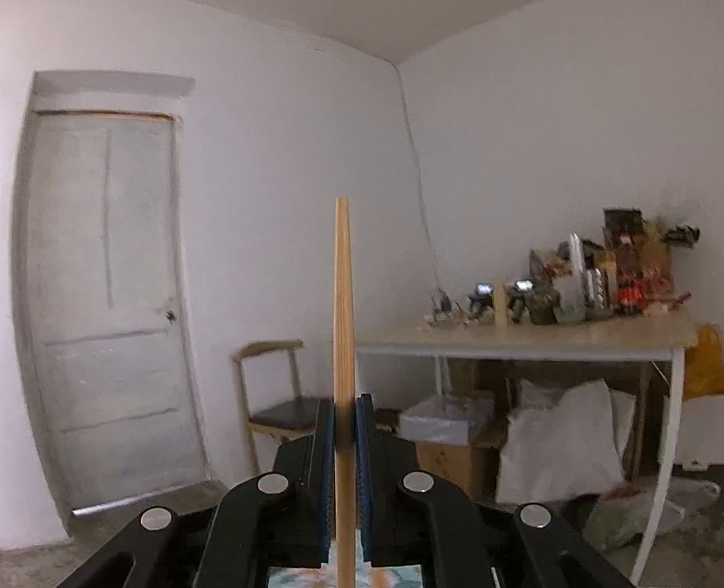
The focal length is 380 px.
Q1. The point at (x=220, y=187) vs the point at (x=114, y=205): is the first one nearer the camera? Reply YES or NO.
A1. NO.

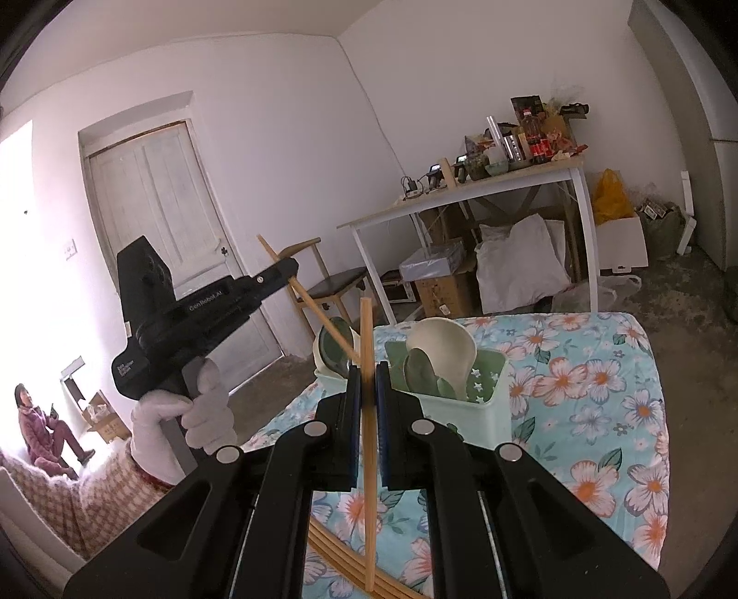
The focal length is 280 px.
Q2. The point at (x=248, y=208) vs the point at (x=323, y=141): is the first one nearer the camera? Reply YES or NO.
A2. YES.

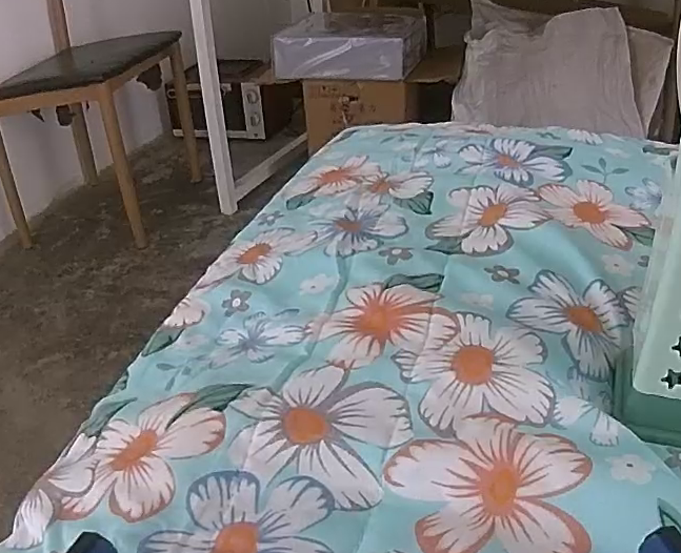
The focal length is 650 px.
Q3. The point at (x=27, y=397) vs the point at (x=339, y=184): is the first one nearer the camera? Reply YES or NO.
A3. NO.

